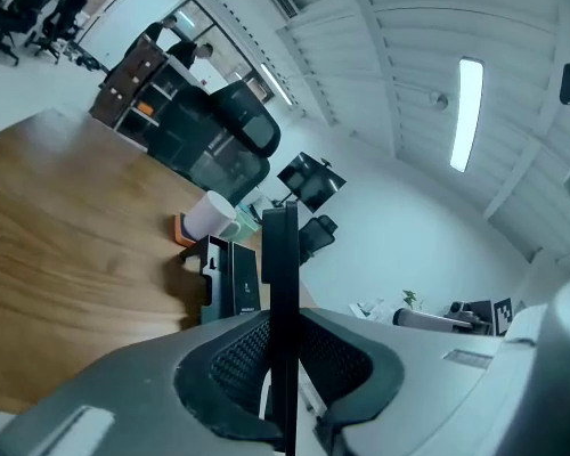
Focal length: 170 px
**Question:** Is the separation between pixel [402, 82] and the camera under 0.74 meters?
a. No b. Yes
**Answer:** a

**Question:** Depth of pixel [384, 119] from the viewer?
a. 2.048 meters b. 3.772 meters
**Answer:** a

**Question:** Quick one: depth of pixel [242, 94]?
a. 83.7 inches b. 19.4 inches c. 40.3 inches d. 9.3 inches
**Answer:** b

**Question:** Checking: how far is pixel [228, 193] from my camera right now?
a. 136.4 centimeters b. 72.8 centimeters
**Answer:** b

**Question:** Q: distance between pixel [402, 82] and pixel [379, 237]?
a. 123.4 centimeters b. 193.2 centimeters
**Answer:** b

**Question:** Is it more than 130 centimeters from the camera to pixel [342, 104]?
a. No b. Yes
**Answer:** b

